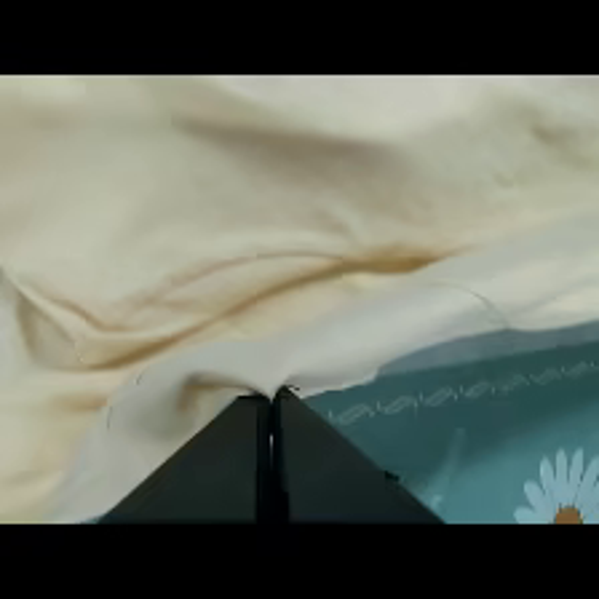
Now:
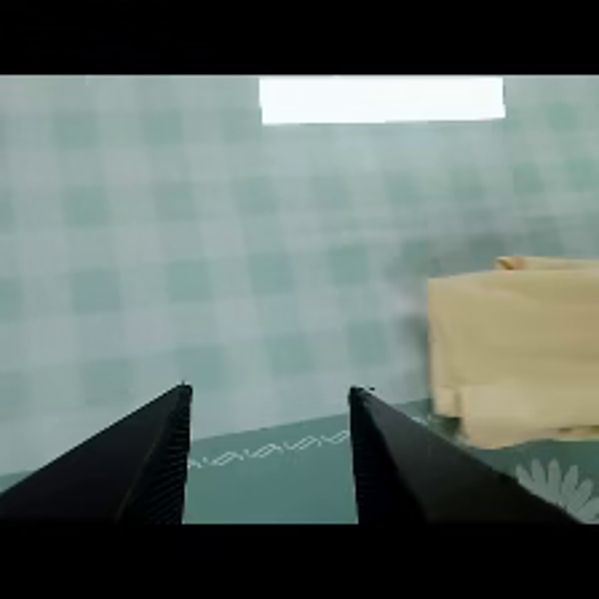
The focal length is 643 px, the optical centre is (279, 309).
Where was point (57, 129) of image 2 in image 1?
out of view
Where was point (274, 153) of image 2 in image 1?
out of view
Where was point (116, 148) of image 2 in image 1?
out of view
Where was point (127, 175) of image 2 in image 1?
out of view
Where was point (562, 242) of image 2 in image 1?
out of view
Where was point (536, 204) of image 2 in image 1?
out of view
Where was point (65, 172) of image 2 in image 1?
out of view
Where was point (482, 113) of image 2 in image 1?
out of view
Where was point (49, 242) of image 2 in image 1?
out of view
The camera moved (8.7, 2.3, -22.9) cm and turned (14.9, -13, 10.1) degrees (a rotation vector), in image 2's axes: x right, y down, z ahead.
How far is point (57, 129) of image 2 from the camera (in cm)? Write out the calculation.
In image 1: out of view, so can't triangulate
Estimated depth ≈ 58.0 cm
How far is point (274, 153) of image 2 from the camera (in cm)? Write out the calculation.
In image 1: out of view, so can't triangulate
Estimated depth ≈ 63.3 cm
